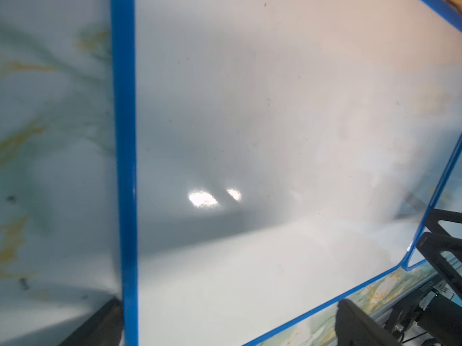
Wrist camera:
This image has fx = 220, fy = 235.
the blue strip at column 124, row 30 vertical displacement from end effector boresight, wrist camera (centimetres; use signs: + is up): 9.6
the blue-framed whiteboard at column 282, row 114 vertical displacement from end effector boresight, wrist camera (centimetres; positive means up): 7.0
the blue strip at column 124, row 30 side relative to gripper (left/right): left
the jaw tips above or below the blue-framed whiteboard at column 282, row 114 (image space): below
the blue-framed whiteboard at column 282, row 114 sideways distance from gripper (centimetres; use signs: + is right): 2.6
